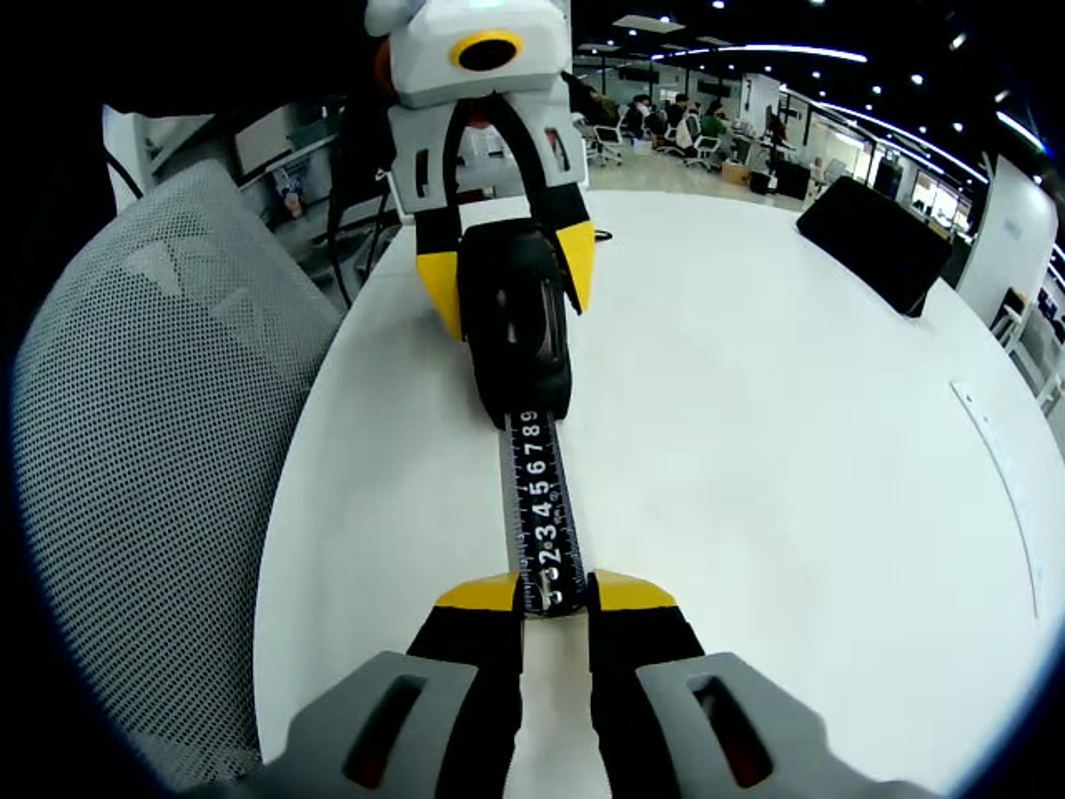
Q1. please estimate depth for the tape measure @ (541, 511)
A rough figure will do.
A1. Its depth is about 13 centimeters.

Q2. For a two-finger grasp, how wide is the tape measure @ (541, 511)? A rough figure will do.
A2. The tape measure @ (541, 511): about 2 centimeters.

